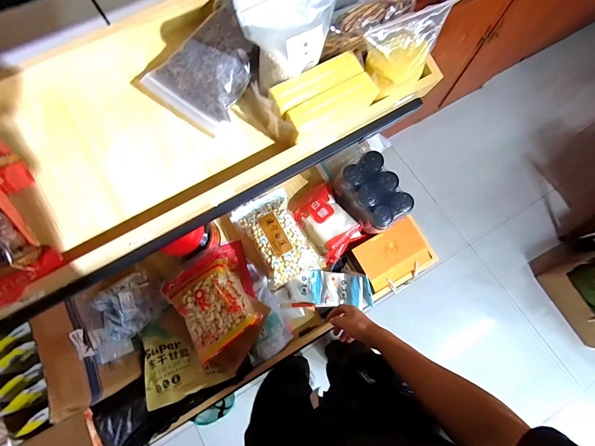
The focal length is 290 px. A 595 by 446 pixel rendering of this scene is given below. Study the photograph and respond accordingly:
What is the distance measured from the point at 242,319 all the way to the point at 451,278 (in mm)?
1210

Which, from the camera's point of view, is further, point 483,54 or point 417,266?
point 483,54

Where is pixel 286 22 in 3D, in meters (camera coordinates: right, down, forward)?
(-0.014, -0.254, 0.367)

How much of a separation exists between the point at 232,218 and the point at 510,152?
145.9cm

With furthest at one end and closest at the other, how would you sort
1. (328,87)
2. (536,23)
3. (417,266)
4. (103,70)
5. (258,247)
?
(536,23)
(417,266)
(258,247)
(103,70)
(328,87)

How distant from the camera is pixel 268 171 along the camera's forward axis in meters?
0.48

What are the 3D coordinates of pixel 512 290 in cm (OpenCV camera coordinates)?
(96.0, 30.1, 129.7)

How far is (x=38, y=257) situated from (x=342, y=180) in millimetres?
605

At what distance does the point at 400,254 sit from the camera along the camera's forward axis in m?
0.78

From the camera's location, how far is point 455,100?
1455 mm

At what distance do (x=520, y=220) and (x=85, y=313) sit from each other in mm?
1679

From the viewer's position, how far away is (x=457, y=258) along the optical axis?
1408 mm

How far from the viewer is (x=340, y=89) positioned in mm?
449

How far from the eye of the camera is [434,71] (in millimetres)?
499

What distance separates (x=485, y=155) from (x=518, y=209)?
0.34m

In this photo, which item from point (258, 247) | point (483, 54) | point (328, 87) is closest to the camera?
point (328, 87)

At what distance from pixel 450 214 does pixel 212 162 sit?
127.8 centimetres

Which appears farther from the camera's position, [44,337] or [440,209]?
[440,209]

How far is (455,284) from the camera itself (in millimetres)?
1433

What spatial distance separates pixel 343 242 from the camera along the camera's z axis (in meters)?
0.77

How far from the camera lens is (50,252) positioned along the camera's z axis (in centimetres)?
42.9

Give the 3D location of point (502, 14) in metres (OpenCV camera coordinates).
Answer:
(0.745, -0.758, 1.053)

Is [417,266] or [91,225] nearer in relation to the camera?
[91,225]
